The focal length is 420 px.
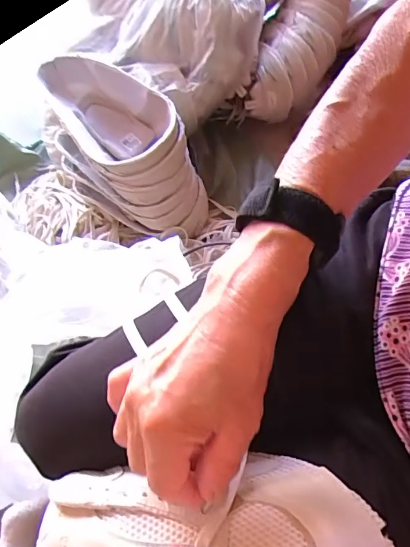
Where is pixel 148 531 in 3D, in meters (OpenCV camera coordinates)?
(-0.032, 0.150, 0.245)

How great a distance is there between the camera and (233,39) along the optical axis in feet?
2.316

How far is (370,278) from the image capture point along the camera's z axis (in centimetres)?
28.7

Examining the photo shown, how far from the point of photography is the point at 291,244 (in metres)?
0.219

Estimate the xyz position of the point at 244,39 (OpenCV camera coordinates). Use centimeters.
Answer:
(6.7, -39.7, 71.7)

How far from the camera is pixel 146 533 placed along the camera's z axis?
244 mm

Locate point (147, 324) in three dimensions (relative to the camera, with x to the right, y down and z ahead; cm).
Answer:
(-4.3, 3.8, 31.5)

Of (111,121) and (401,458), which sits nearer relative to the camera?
(401,458)

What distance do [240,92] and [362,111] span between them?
628mm

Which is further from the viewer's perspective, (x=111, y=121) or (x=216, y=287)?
(x=111, y=121)

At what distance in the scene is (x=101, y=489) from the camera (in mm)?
265

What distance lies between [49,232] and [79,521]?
55.7 centimetres

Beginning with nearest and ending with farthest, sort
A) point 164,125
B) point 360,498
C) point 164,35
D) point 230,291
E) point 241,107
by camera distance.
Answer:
point 230,291, point 360,498, point 164,125, point 164,35, point 241,107

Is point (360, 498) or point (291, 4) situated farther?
point (291, 4)

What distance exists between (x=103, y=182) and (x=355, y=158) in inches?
19.46

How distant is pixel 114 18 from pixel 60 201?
1.122 feet

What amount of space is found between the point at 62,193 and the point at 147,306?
38.3 cm

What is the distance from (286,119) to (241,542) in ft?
2.630

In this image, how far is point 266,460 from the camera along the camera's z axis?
0.283 meters

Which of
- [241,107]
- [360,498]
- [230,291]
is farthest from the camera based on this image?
[241,107]

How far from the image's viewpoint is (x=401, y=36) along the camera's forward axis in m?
0.225

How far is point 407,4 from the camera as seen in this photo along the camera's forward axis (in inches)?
8.87

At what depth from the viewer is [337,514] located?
23.3 centimetres
